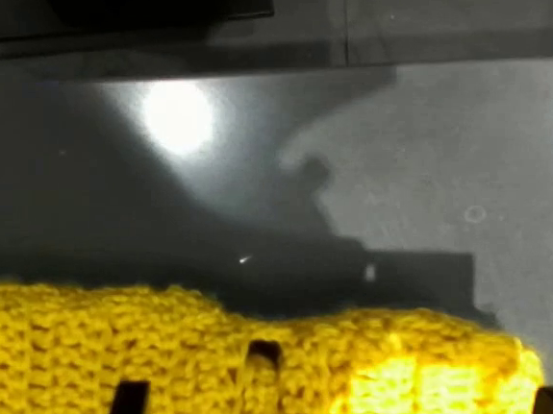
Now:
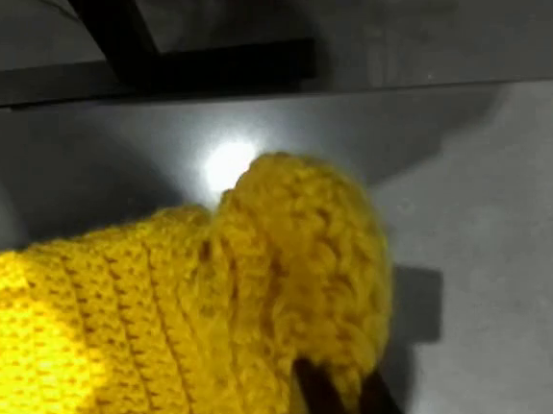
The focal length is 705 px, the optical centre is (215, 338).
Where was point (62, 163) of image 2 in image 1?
[27, 156]
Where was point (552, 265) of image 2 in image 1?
out of view
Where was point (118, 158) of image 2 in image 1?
[103, 150]
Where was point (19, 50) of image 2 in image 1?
out of view
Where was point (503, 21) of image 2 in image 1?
out of view
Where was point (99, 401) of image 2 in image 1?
out of view
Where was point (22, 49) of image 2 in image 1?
out of view
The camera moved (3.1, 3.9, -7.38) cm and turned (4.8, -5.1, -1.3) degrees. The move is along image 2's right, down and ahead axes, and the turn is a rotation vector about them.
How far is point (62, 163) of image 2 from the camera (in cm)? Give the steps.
In image 1: (27, 156)
Lens distortion: small
Without the rotation = (27, 156) rotated by (-4.8, 5.1, 1.3) degrees = (99, 217)
Shift in y = 217 - 163 = 54 px
Pixels from centre = 217 - 338 = -121 px
Depth = (focal length * move down - pixels from centre * move ahead) / shift = (705 * 3.9 - (-121) * (-7.38)) / 54 = (2749.5 - 892.98) / 54 = 1856.52 / 54 = 34.4 cm
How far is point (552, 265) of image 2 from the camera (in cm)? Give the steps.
In image 1: out of view, so can't triangulate
Depth by eye ~ 31.9 cm
